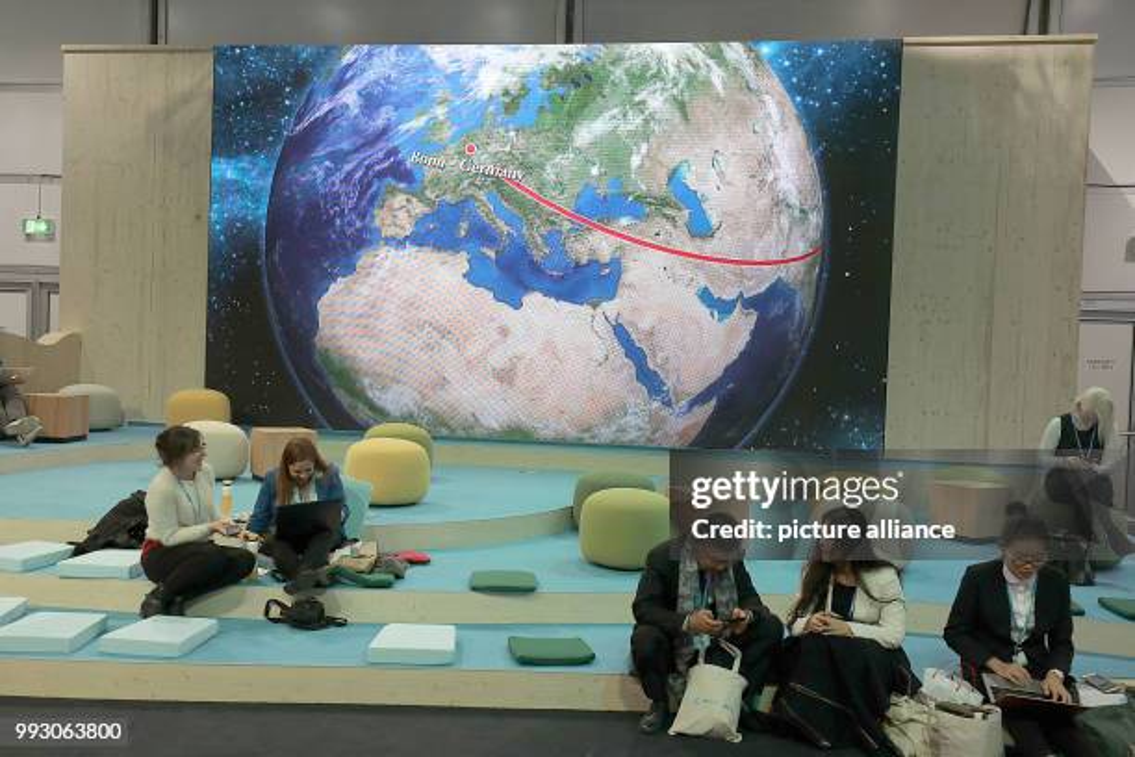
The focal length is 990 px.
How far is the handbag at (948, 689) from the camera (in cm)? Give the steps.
Edge pixels: (921, 680), (983, 699)
Physical size across the line of sight ≈ 27.8 cm
Size in the image = √((983 - 921)² + (699 - 680)²) = 65 px
Distance from the camera = focal length · physical size / size in the image = 990 · 27.8 / 65 = 423.4 cm
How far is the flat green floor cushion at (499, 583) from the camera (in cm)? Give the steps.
Edge pixels: (468, 581), (538, 581)
Physical size across the line of sight ≈ 40.9 cm
Size in the image = 538 - 468 = 70 px
Distance from the camera = focal length · physical size / size in the image = 990 · 40.9 / 70 = 578.4 cm
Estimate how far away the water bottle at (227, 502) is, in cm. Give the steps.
Edge pixels: (227, 480), (226, 519)
Physical size across the line of sight ≈ 25.3 cm
Size in the image = √((227 - 226)² + (519 - 480)²) = 39 px
Distance from the camera = focal length · physical size / size in the image = 990 · 25.3 / 39 = 642.2 cm
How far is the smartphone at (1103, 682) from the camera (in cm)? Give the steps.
Edge pixels: (1082, 676), (1124, 692)
Physical size across the line of sight ≈ 19.8 cm
Size in the image = √((1124 - 1082)² + (692 - 676)²) = 45 px
Distance from the camera = focal length · physical size / size in the image = 990 · 19.8 / 45 = 435.6 cm
